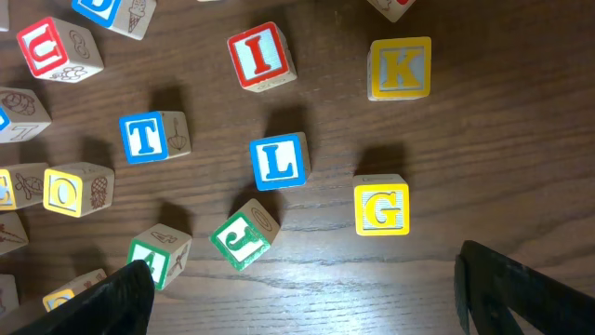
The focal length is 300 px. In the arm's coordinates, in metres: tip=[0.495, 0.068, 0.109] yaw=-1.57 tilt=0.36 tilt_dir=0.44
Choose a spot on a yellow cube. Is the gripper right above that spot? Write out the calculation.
Yellow cube: at (381, 190)
Going straight down, the gripper lands at: (322, 200)
Gap right in the image ~ 0.035 m
Gap up in the image ~ 0.013 m
Image right, in the arm's axes = (cos(yaw), sin(yaw)) = (cos(-1.57), sin(-1.57)) = (0.001, -1.000)
Image up, in the arm's axes = (-sin(yaw), cos(yaw)) = (1.000, 0.001)
Move = gap right * image right + gap up * image up = 0.035 * (0.001, -1.000) + 0.013 * (1.000, 0.001) = (0.013, -0.035) m
Goal = tip + move = (0.495, 0.068) + (0.013, -0.035) = (0.508, 0.033) m
Distance to move = sqrt(0.013**2 + (-0.035)**2) = 0.037 m
Lined up (within 0.02 m)? 0.037 >= 0.02, so no
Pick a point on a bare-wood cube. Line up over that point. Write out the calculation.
Bare-wood cube: at (77, 181)
Going straight down, the gripper lands at: (322, 200)
Gap right in the image ~ -0.163 m
Gap up in the image ~ 0.012 m
Image right, in the arm's axes = (cos(yaw), sin(yaw)) = (cos(-1.57), sin(-1.57)) = (0.001, -1.000)
Image up, in the arm's axes = (-sin(yaw), cos(yaw)) = (1.000, 0.001)
Move = gap right * image right + gap up * image up = -0.163 * (0.001, -1.000) + 0.012 * (1.000, 0.001) = (0.012, 0.163) m
Goal = tip + move = (0.495, 0.068) + (0.012, 0.163) = (0.507, 0.231) m
Distance to move = sqrt(0.012**2 + 0.163**2) = 0.163 m
Lined up before moving (within 0.02 m)? 0.163 >= 0.02, so no
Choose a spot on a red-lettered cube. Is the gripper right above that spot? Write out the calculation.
Red-lettered cube: at (258, 50)
Going straight down, the gripper lands at: (322, 200)
Gap right in the image ~ -0.034 m
Gap up in the image ~ 0.091 m
Image right, in the arm's axes = (cos(yaw), sin(yaw)) = (cos(-1.57), sin(-1.57)) = (0.001, -1.000)
Image up, in the arm's axes = (-sin(yaw), cos(yaw)) = (1.000, 0.001)
Move = gap right * image right + gap up * image up = -0.034 * (0.001, -1.000) + 0.091 * (1.000, 0.001) = (0.091, 0.034) m
Goal = tip + move = (0.495, 0.068) + (0.091, 0.034) = (0.586, 0.102) m
Distance to move = sqrt(0.091**2 + 0.034**2) = 0.097 m
Lined up (within 0.02 m)? 0.097 >= 0.02, so no
